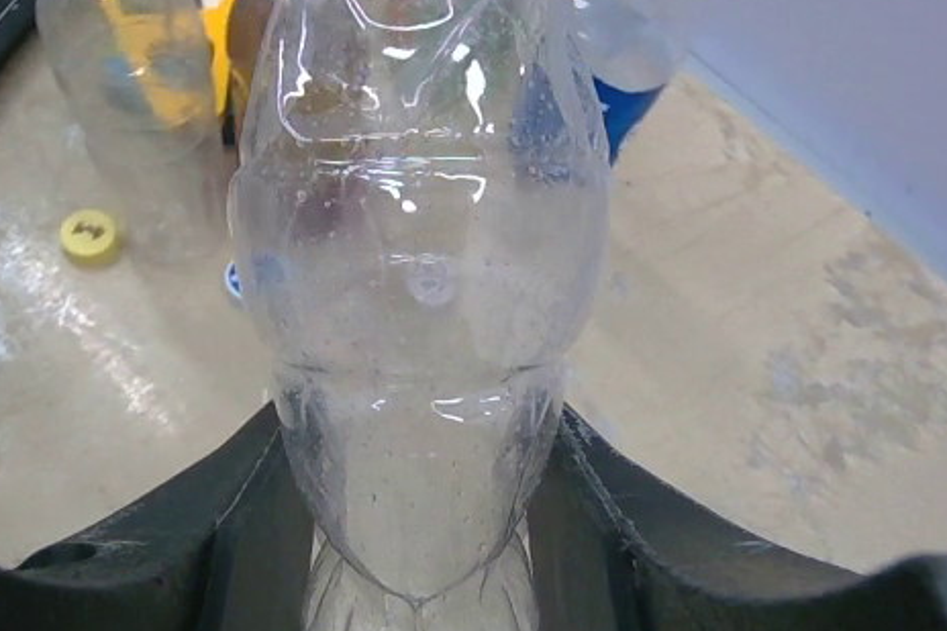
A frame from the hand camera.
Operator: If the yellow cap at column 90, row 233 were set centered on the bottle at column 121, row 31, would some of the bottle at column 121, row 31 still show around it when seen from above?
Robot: Yes
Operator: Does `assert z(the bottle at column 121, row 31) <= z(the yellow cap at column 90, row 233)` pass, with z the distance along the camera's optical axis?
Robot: Yes
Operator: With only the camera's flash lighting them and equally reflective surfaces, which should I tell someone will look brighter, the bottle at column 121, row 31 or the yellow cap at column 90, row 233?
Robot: The bottle
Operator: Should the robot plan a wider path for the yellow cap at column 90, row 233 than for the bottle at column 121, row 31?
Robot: No
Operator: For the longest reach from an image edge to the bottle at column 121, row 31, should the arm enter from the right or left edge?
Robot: Right
